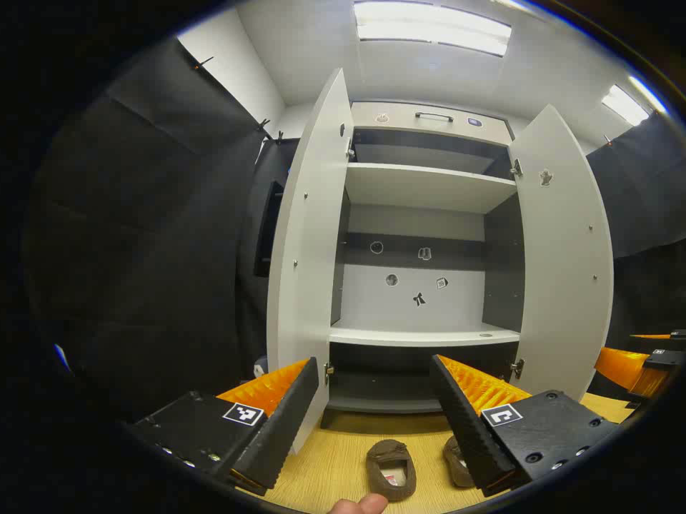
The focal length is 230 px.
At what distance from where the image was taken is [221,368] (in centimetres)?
75.4

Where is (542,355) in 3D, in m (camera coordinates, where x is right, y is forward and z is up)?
(0.395, 0.290, -0.235)

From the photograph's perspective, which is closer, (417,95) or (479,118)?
(479,118)

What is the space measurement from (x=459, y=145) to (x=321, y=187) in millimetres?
518

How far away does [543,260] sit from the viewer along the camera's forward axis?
0.344 m

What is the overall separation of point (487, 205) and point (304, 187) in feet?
2.013

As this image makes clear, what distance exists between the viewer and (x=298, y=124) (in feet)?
6.588

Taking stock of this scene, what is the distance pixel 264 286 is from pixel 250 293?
0.234 feet

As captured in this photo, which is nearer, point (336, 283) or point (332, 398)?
point (332, 398)

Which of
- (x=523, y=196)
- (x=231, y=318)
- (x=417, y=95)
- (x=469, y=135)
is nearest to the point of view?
(x=523, y=196)

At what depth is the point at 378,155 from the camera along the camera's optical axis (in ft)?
2.389

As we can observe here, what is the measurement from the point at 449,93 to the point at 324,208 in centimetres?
244.6

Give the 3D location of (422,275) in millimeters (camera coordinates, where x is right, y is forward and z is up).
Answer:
(260, 713, -68)

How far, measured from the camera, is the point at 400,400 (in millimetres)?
454

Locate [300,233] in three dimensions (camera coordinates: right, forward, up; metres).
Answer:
(-0.055, 0.288, 0.034)

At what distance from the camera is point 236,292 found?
3.044 ft

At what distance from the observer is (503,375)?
16.27 inches

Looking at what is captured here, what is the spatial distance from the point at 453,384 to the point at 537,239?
1.571ft

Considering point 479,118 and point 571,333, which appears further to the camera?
point 479,118

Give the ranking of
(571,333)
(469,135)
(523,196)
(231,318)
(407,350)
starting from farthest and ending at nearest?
(231,318) → (407,350) → (469,135) → (523,196) → (571,333)

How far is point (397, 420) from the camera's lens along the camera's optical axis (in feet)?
1.593

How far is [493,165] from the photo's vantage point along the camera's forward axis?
1.892 ft

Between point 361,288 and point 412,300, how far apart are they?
174 mm
